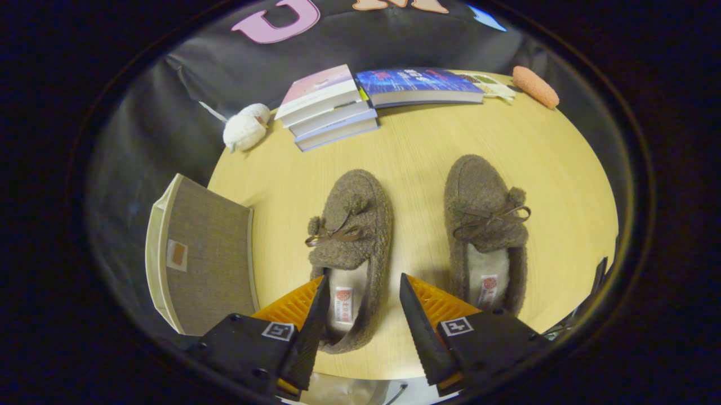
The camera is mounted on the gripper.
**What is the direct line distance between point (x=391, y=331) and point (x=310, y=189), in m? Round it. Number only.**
0.24

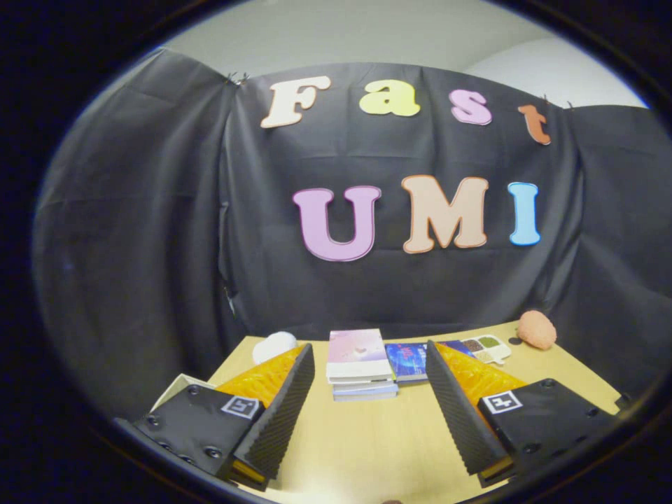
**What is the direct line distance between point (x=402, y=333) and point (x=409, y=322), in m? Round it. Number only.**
0.07

